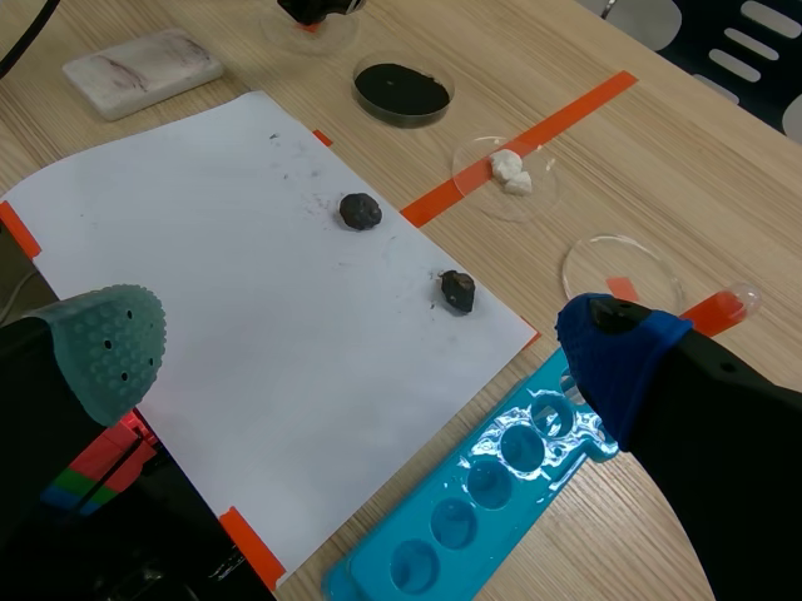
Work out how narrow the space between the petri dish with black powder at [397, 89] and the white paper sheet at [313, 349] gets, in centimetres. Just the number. 5
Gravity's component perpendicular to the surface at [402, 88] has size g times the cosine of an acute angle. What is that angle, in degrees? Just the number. 1
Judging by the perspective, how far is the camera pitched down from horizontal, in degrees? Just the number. 60
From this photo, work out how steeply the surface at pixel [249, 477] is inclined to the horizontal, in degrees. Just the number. 0
